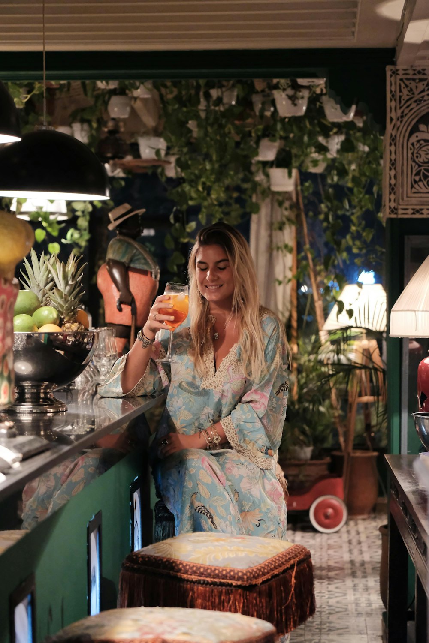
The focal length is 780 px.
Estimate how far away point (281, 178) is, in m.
6.711
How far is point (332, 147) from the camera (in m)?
6.309
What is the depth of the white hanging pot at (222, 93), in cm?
536.3
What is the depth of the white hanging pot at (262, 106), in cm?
539.8
